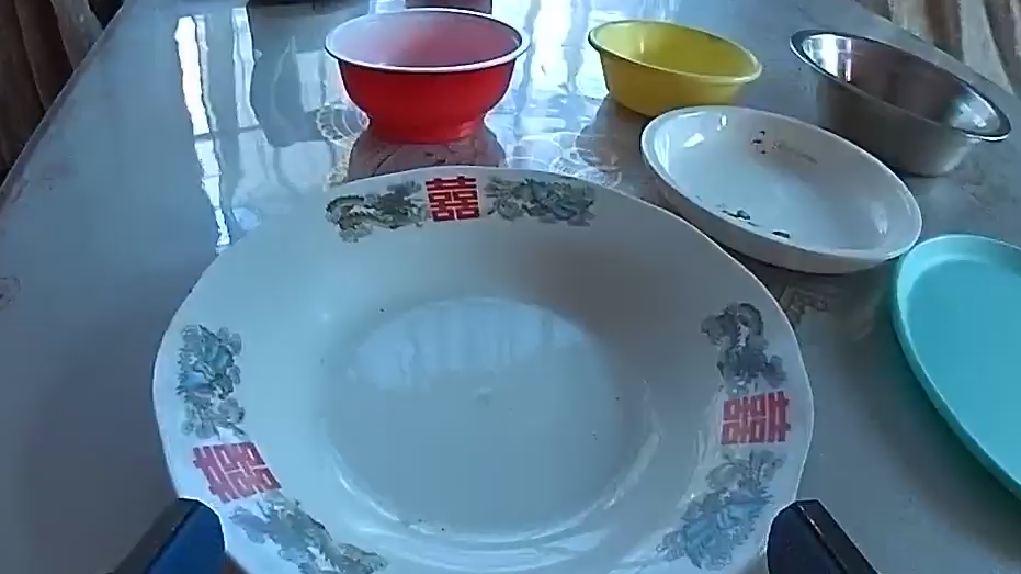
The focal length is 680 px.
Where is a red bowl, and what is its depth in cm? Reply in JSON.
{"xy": [423, 72], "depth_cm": 32.4}
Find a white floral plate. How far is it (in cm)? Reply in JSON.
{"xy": [466, 409], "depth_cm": 21.7}
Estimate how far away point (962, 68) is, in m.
0.641
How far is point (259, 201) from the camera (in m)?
0.324
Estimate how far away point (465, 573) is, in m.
0.164
